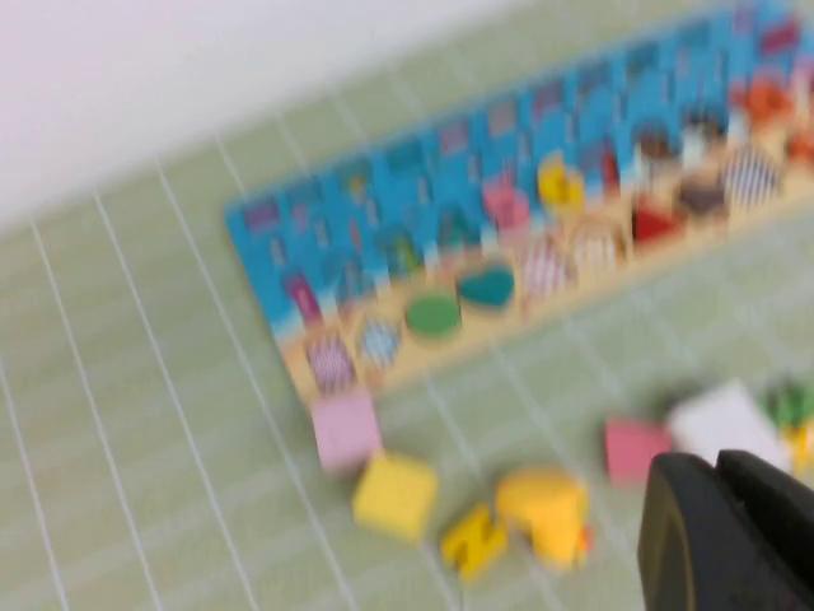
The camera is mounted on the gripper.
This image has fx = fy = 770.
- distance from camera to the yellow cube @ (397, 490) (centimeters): 42.2
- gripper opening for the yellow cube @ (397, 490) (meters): 0.041
